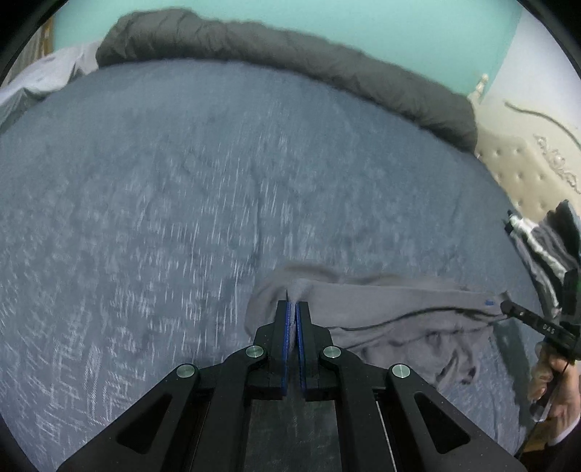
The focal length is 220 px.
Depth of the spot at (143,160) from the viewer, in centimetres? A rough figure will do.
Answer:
It's roughly 19 cm from the lens.
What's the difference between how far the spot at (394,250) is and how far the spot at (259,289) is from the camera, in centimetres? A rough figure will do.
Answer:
8 cm behind.
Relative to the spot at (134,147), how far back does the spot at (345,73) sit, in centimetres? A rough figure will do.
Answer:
by 43 cm
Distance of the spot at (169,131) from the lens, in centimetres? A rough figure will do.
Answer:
The camera is 24 cm from the spot at (169,131).
